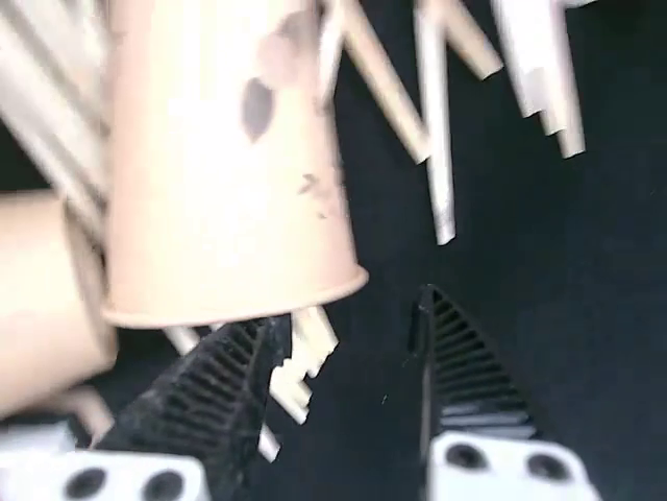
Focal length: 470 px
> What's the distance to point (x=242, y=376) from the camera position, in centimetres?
That's 10.1 centimeters.
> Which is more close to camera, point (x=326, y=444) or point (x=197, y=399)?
That would be point (x=197, y=399).
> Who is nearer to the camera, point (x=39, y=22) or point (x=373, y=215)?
Point (x=39, y=22) is nearer the lens.
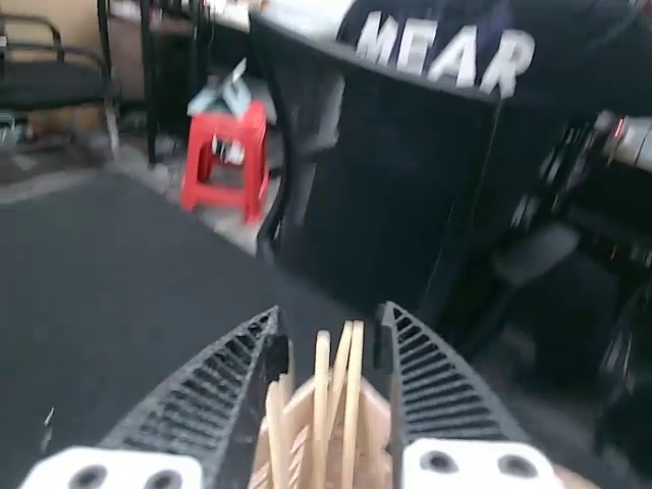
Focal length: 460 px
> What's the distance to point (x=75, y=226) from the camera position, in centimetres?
That's 49.9 centimeters.
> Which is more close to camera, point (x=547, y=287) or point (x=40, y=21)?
That would be point (x=547, y=287).
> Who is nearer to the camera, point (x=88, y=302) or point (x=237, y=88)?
Point (x=88, y=302) is nearer the lens.
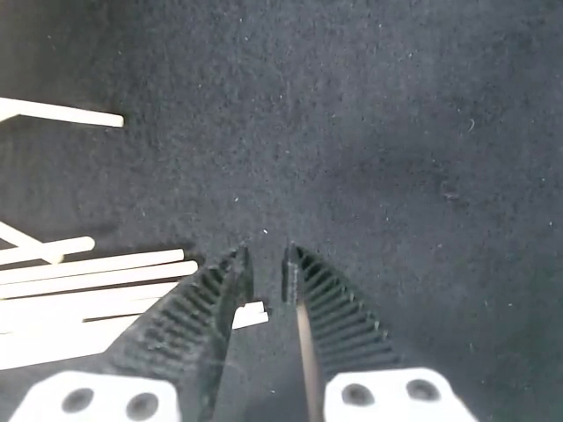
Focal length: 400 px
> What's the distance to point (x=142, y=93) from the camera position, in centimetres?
That's 17.1 centimeters.
